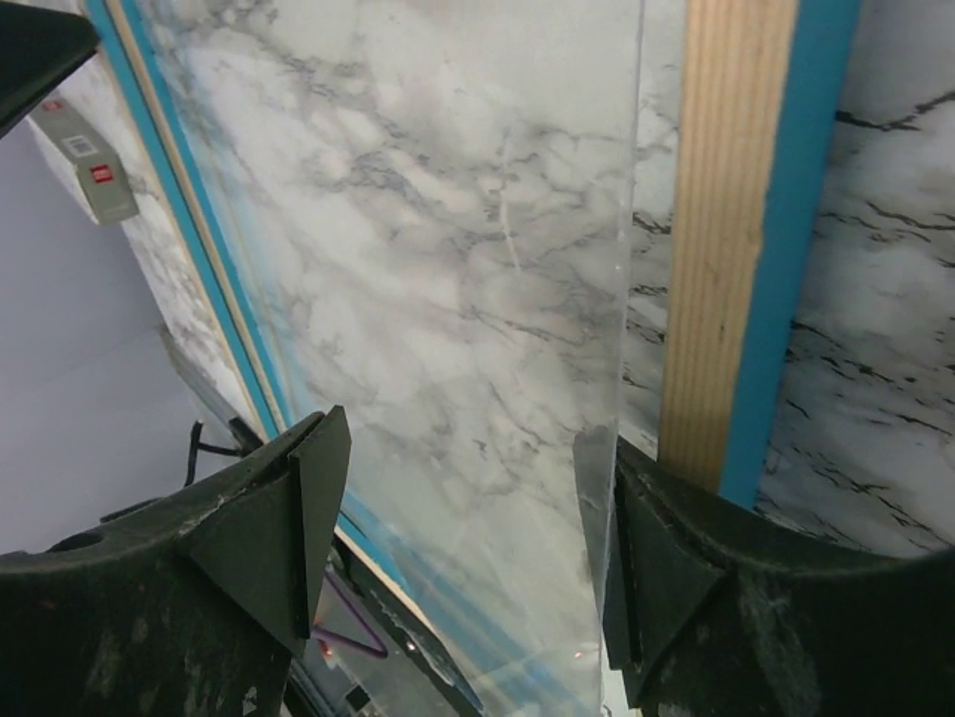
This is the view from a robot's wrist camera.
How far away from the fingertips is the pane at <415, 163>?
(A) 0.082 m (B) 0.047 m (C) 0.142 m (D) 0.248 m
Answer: (A) 0.082 m
